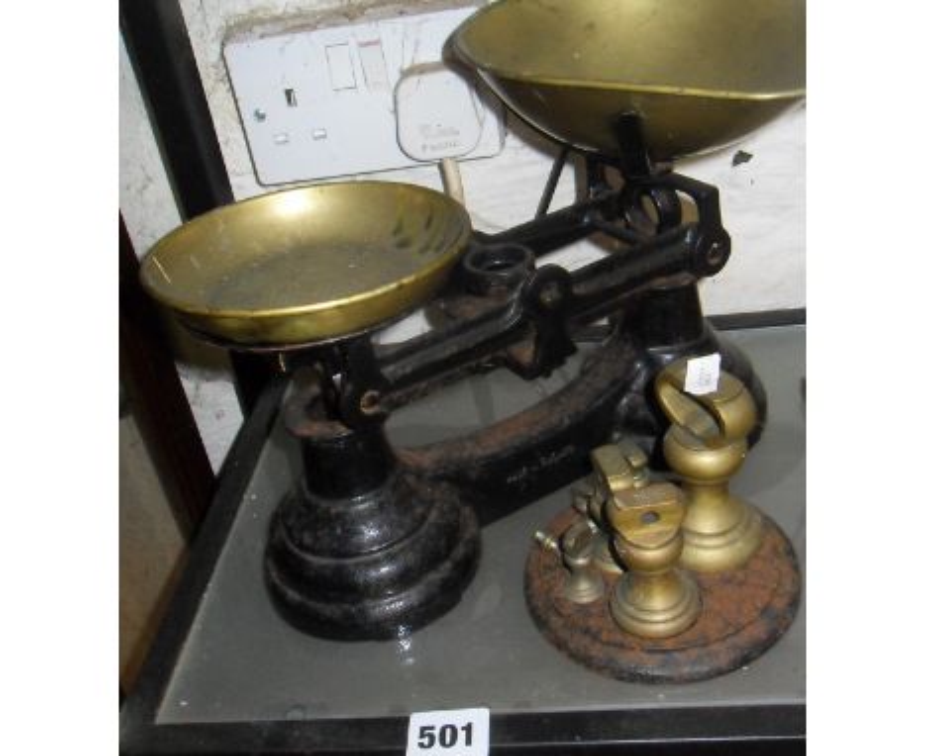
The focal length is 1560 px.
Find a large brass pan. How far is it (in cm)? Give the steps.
Location: (308, 262)
Edges: (149, 289), (470, 230)
Size in the image = √((470 − 149)² + (289 − 230)²) = 326 px
Physical size ≈ 14.1 cm
Distance = focal length × physical size / size in the image = 1560 × 14.1 / 326 = 67.5 cm
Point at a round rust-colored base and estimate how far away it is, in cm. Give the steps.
Location: (690, 652)
Edges: (535, 622), (797, 608)
Size in the image = √((797 − 535)² + (622 − 608)²) = 262 px
Physical size ≈ 11.2 cm
Distance = focal length × physical size / size in the image = 1560 × 11.2 / 262 = 66.7 cm
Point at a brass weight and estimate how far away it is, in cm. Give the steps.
Location: (710, 468)
Edges: (686, 361), (723, 568)
Size in the image = √((723 − 686)² + (568 − 361)²) = 210 px
Physical size ≈ 9.1 cm
Distance = focal length × physical size / size in the image = 1560 × 9.1 / 210 = 67.6 cm
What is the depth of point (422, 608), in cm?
69.2
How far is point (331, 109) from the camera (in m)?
0.84
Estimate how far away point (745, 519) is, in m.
0.69
